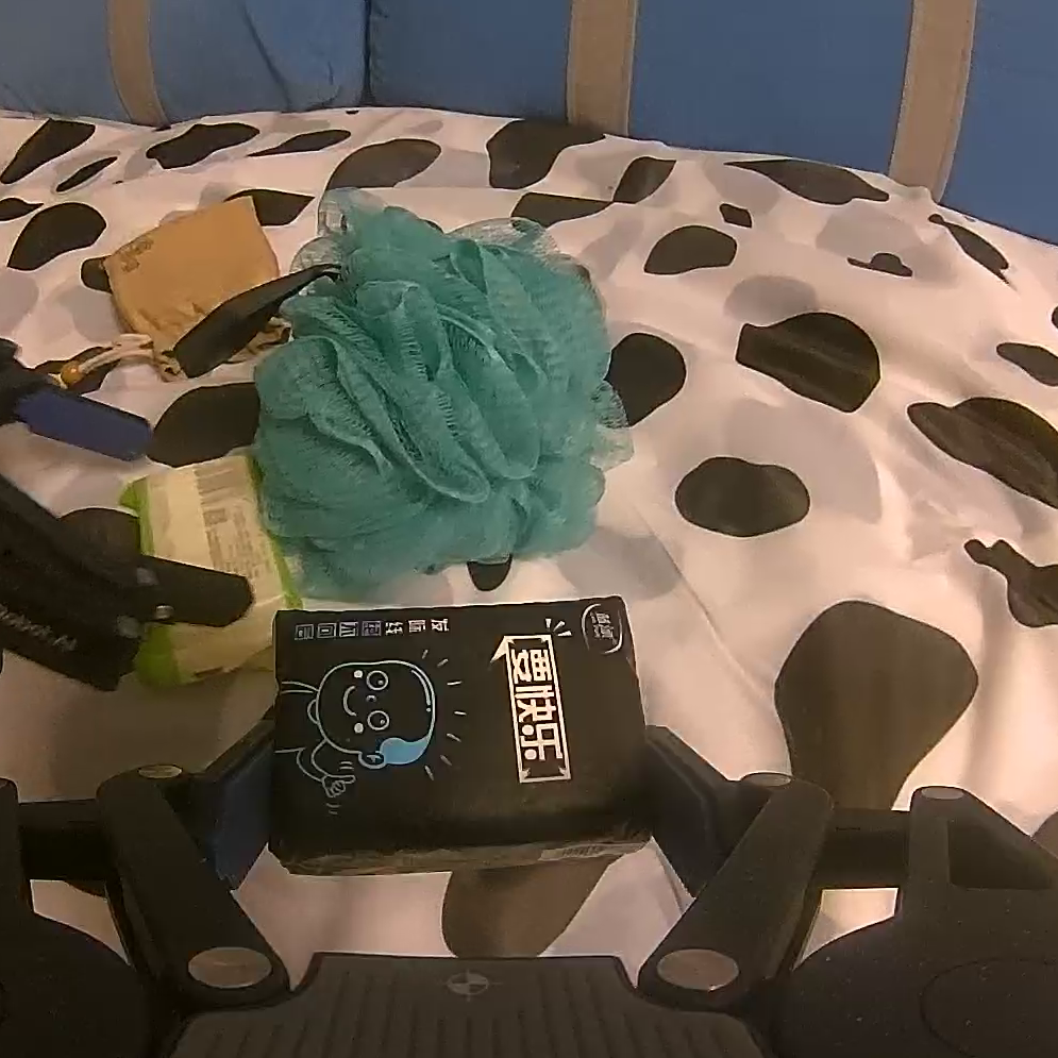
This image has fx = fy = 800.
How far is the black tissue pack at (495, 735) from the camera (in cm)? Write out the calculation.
Real span: about 6.0 cm
Edge pixels: (273, 745), (644, 729)
Span in the image = sqrt((644 - 273)^2 + (745 - 729)^2) = 371 px
Depth = focal length * real span / span in the image = 800 * 6.0 / 371 = 12.9 cm
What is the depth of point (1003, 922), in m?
0.06
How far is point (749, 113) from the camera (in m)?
0.44
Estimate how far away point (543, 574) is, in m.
0.28
